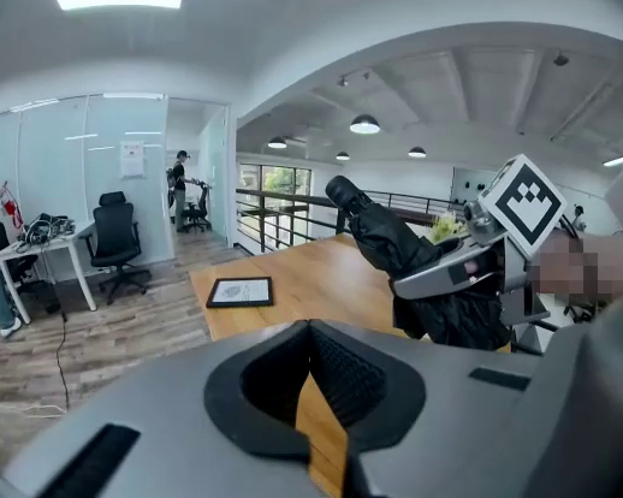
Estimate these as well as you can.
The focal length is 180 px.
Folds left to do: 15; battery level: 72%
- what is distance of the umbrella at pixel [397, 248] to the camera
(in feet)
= 0.6
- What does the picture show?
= A gripper holds a folded black umbrella over a wooden table in an office, with chairs, a desk and a person in the background.
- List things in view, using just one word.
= Furniture
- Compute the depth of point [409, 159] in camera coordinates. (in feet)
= 19.2
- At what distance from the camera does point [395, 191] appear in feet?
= 21.6
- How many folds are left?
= 15 folds
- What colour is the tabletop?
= The tabletop is light brown.
